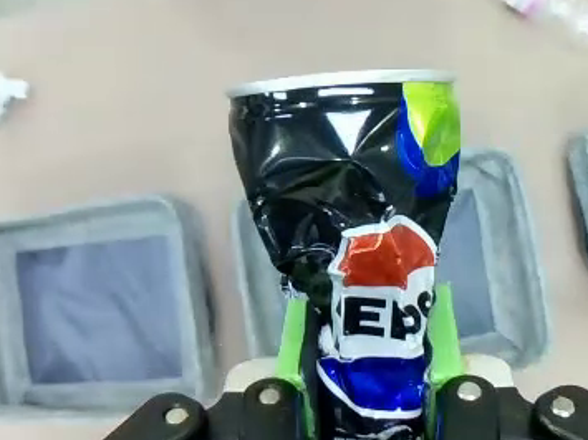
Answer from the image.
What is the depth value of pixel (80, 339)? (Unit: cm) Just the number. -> 67.1
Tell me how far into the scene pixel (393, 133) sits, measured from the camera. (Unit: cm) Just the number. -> 10.4
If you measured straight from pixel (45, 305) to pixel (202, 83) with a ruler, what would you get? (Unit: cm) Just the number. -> 32.5
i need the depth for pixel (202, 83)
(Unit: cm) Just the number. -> 67.8
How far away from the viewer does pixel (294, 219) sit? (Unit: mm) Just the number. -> 110
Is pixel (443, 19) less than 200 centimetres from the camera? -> Yep
